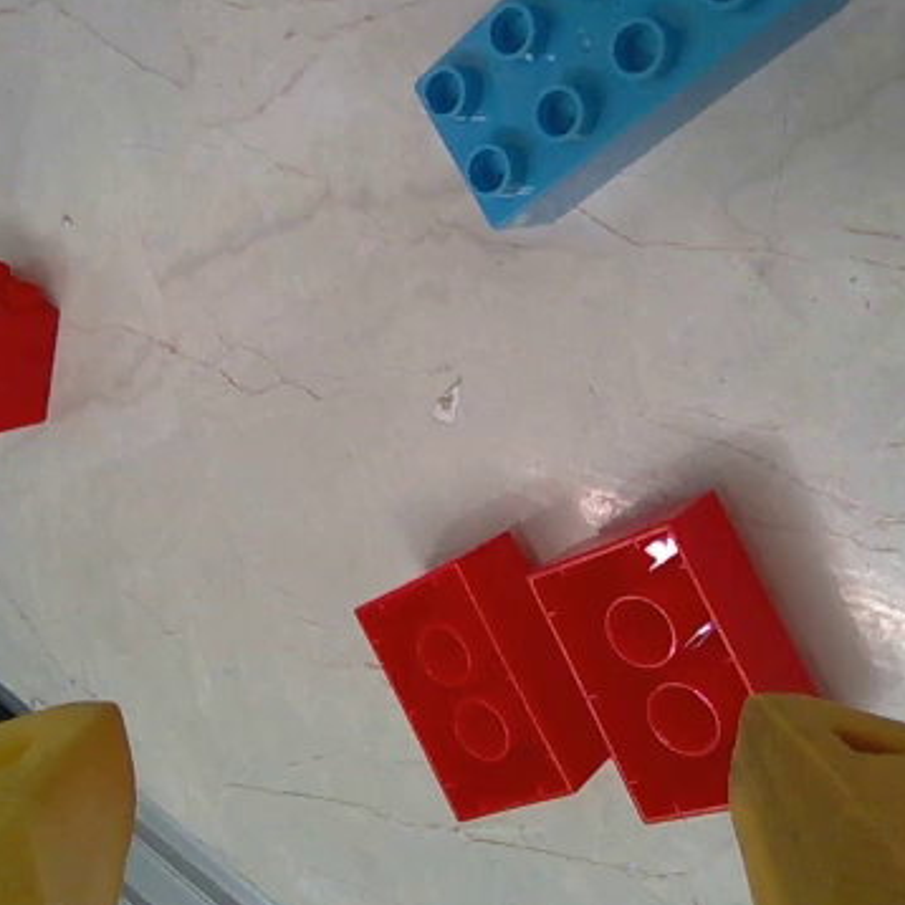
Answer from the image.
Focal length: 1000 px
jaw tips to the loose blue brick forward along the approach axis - 8.9 cm
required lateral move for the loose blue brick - right
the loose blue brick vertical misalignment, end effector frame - 5.6 cm up
